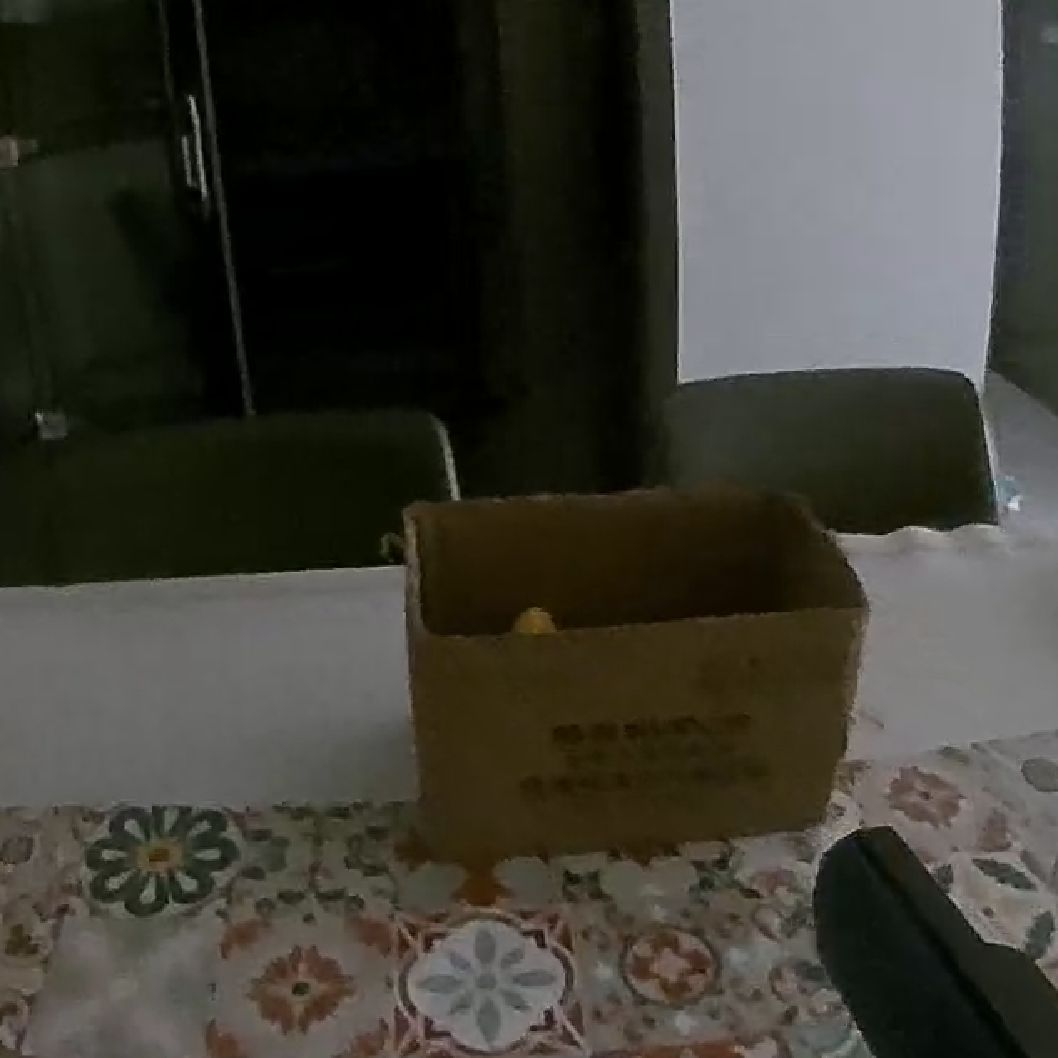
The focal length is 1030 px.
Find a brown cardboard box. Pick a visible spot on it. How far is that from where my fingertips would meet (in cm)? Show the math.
Where the fingertips would meet: pixel (389, 813), depth ≈ 13.1 cm
Brown cardboard box: pixel (630, 681), depth ≈ 48.6 cm
Forward = object depth − fingertip depth = 48.6 − 13.1 = 35.5 cm
Right of the fingertips ≈ 11.6 cm
Down from the fingertips ≈ 3.1 cm
Total distance = √(forward² + right² + down²) = √(35.5² + 11.6² + 3.1²) = 37.5 cm
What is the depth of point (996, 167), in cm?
143.7
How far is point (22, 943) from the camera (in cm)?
51.0
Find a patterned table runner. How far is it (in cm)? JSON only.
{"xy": [405, 1015], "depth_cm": 45.8}
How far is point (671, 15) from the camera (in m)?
1.35
